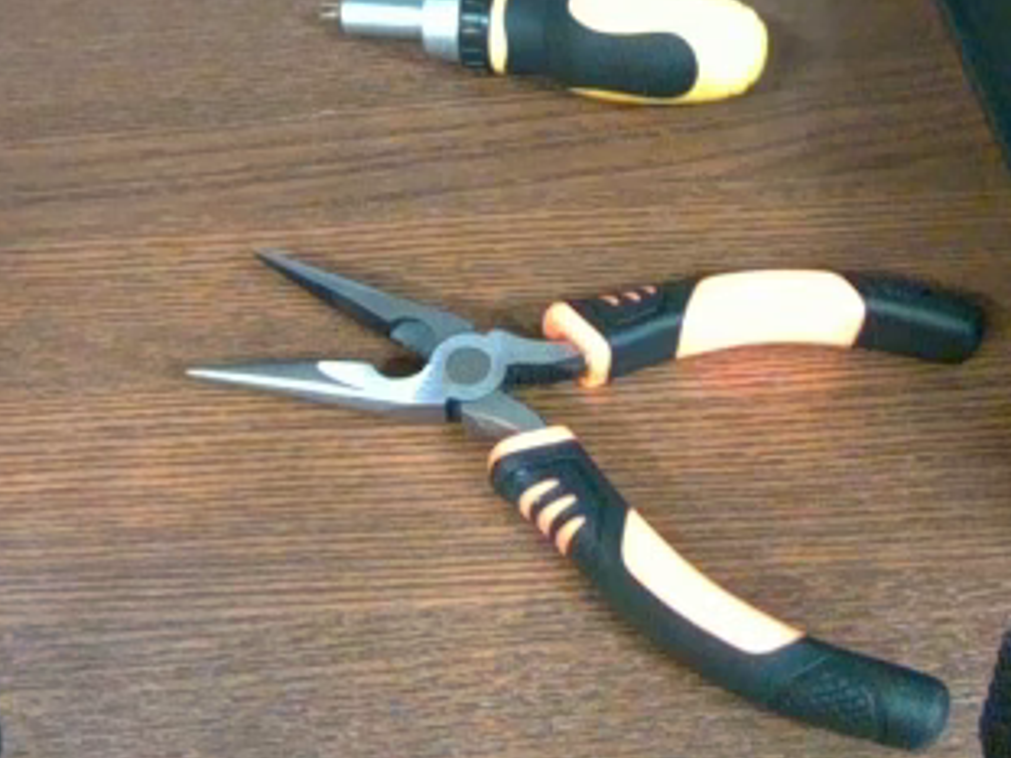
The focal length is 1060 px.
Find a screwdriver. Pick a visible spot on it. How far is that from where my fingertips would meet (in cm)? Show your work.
Where the fingertips would meet: pixel (487, 689), depth ≈ 9.5 cm
Screwdriver: pixel (635, 40), depth ≈ 25.1 cm
Forward = object depth - fingertip depth = 25.1 - 9.5 = 15.6 cm
Right of the fingertips ≈ 3.4 cm
Down from the fingertips ≈ -9.9 cm
Straight-line distance = √(forward² + right² + down²) = √(15.6² + 3.4² + (-9.9)²) = 18.8 cm
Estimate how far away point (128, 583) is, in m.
0.21
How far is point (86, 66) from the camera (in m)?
0.29
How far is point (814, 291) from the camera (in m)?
0.22
